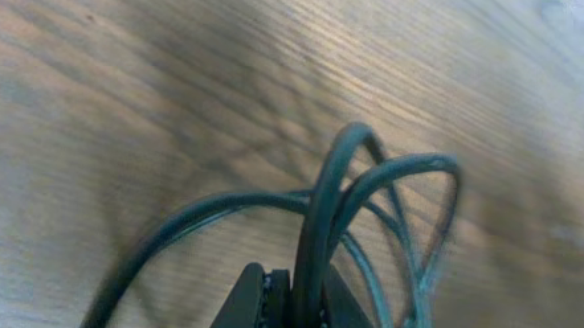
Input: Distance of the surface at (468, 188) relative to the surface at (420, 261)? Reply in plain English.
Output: Measured in 3D, the distance from the surface at (420, 261) to the surface at (468, 188) is 7.3 cm.
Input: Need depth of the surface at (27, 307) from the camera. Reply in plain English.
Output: The distance between the camera and the surface at (27, 307) comes out to 17.8 cm.
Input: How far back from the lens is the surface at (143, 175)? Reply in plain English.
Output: The distance from the camera to the surface at (143, 175) is 20.9 cm.
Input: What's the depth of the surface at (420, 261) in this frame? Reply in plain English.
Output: By my estimate, the surface at (420, 261) is 28.3 cm from the camera.
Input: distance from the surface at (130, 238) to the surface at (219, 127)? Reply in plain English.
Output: The real-world distance between the surface at (130, 238) and the surface at (219, 127) is approximately 7.2 cm.
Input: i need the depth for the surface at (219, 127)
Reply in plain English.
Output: Along the camera's viewing axis, the surface at (219, 127) is 23.1 cm out.
